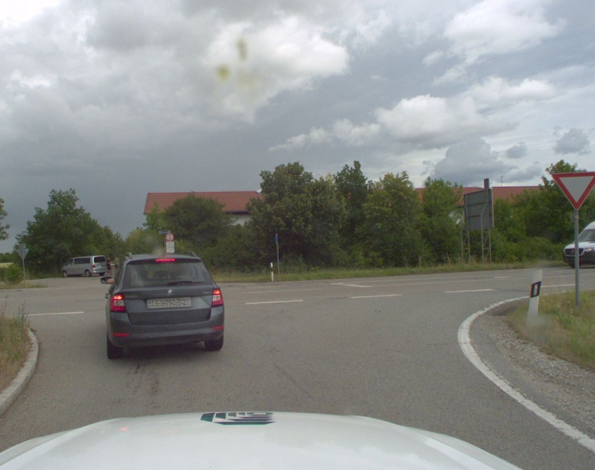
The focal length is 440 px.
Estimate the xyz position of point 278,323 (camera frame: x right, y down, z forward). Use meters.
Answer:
(-0.42, 1.73, 8.76)

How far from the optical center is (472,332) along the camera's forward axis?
766cm

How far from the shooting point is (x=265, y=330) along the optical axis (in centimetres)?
798

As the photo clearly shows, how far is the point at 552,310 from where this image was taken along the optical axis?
922 cm

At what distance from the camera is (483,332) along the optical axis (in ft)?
25.4

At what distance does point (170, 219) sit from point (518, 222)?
96.3ft

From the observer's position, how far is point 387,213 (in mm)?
35180

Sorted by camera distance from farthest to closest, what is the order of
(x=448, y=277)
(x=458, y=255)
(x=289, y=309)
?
(x=458, y=255)
(x=448, y=277)
(x=289, y=309)

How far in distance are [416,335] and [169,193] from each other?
5544cm

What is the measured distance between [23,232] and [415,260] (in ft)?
125

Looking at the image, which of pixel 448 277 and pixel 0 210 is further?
pixel 0 210

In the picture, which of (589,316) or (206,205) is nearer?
(589,316)

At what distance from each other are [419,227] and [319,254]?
8.46m

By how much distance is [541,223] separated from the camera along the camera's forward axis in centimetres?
4172

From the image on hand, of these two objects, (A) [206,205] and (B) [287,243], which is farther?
(A) [206,205]

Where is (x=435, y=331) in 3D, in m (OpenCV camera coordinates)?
(2.24, 1.59, 7.80)

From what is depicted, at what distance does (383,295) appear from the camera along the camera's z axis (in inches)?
522

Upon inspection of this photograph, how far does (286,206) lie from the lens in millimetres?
31541

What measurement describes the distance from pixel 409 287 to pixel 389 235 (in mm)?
18466

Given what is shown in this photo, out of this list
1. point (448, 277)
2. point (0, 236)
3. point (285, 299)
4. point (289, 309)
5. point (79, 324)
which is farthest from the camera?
point (0, 236)

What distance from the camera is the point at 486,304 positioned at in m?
10.9

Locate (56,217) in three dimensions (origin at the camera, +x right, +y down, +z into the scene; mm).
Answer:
(-24306, -1719, 41361)

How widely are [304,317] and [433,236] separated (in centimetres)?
2777
